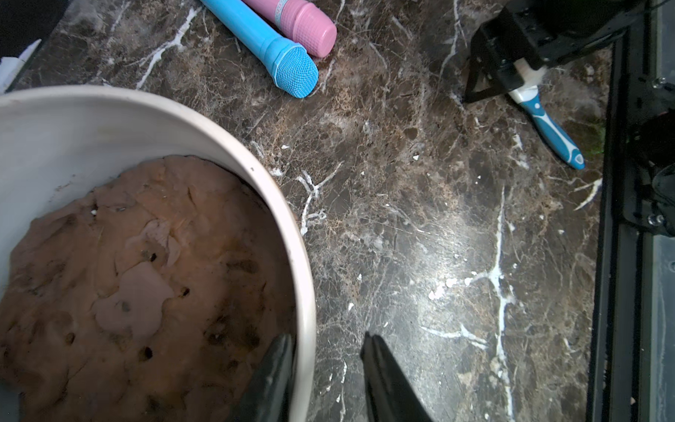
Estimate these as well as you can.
**Tell me how far into the scene the surface at [234, 91] sits, measured from the camera.**
29.9 centimeters

**What distance separates the surface at [177, 200] from the camera?**
15.6 centimeters

**Which one's further back, the surface at [428, 7] or the surface at [283, 319]?**
The surface at [428, 7]

**What distance is there between the surface at [353, 143] and the surface at [500, 263]?**
21.0 centimeters

**Estimate the camera's range to the surface at [500, 263].**
28.9 centimeters

**Give me the depth of the surface at [353, 143].**
30.0 centimeters

**What's the straight distance from the surface at [177, 200] over to the surface at [283, 319]?**
9.7 centimeters

